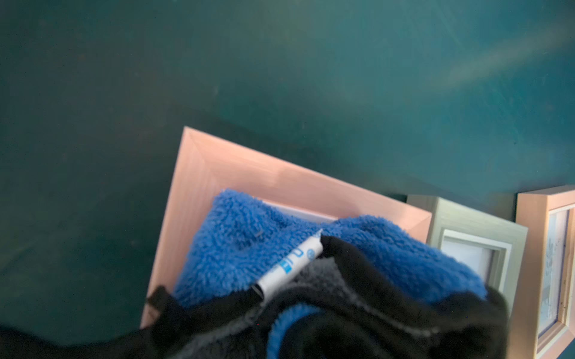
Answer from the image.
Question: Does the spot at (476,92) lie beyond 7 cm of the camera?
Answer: Yes

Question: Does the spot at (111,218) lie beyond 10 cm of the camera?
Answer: No

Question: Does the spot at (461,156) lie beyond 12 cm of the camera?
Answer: Yes

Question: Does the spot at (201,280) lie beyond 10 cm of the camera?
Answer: No

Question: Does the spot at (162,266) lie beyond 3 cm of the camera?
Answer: Yes

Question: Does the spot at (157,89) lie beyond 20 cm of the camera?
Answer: No

